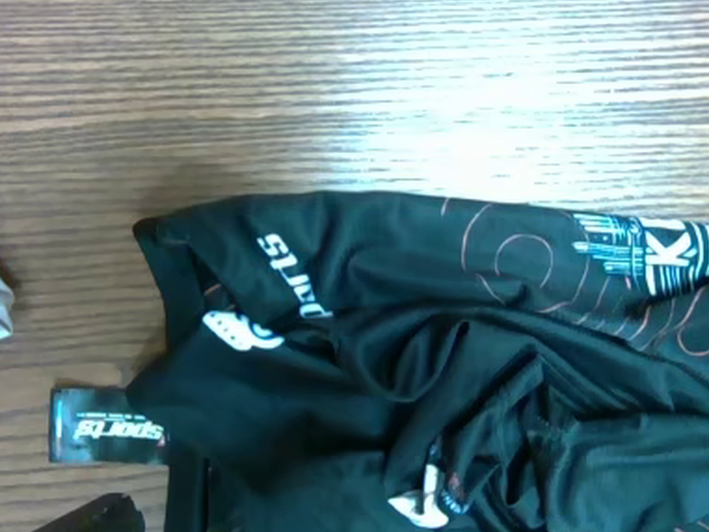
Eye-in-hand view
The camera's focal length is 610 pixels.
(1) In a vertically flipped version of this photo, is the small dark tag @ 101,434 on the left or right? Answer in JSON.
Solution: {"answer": "left"}
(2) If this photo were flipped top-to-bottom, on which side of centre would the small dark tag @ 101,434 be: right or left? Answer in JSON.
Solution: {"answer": "left"}
